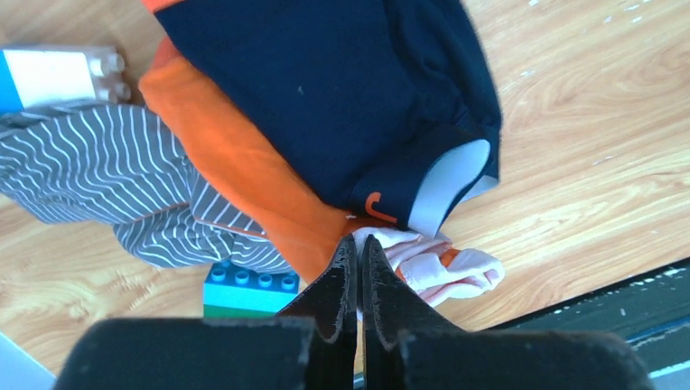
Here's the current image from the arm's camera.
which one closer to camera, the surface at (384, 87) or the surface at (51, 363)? The closer one is the surface at (384, 87).
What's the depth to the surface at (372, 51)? About 0.200m.
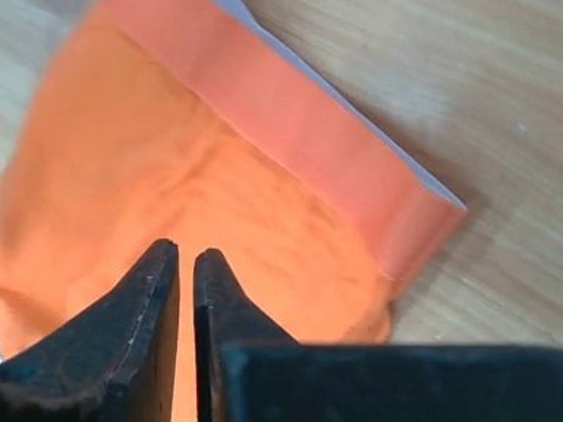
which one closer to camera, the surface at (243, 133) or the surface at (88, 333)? The closer one is the surface at (88, 333).
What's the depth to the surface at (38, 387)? About 0.064m.
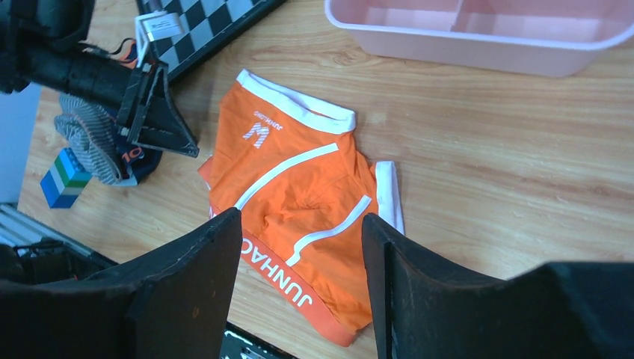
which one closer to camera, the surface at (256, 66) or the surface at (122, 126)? The closer one is the surface at (122, 126).
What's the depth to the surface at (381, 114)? About 0.359m.
